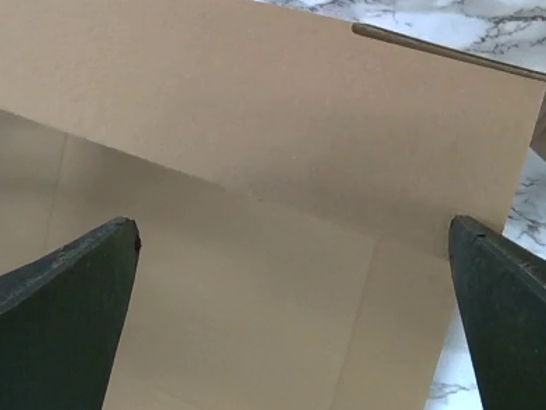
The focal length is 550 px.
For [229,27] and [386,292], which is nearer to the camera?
[229,27]

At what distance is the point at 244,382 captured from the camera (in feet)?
1.253

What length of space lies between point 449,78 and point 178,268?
0.923ft

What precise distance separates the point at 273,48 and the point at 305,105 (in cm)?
2.2

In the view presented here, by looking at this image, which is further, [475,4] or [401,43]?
[475,4]

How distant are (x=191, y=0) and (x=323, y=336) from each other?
0.241 m

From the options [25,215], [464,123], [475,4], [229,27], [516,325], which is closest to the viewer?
[516,325]

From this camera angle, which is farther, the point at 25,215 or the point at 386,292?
the point at 25,215

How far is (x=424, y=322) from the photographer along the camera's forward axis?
329mm

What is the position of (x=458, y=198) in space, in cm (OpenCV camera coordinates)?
(5.2, -0.2, 14.9)

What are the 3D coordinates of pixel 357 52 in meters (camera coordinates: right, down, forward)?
(0.025, -0.045, 0.158)

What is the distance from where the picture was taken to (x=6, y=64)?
0.672 ft

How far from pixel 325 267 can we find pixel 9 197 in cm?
24.6

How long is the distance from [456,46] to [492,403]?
0.826 ft

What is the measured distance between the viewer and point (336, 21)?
16.1 cm

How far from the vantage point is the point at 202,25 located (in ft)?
0.579

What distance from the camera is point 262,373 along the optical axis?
0.376 m

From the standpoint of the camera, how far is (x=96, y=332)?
12.7 cm

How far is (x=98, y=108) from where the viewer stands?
188 millimetres

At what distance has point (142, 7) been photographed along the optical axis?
0.185 metres

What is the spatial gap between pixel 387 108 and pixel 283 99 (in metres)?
0.032

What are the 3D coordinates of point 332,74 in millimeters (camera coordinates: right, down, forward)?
(18, -39, 161)

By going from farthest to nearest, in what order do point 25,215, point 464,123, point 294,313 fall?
1. point 25,215
2. point 294,313
3. point 464,123
